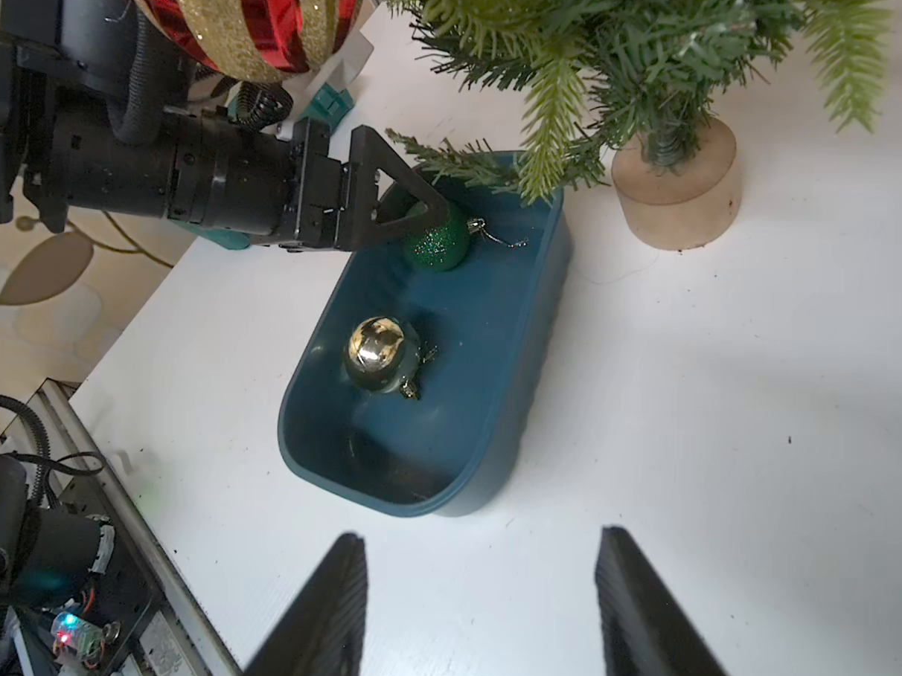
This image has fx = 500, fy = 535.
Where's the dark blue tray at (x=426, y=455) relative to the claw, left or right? left
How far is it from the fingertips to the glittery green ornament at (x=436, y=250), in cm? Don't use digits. thirty-three centimetres
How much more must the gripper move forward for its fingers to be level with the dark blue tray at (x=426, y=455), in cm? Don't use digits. twenty centimetres
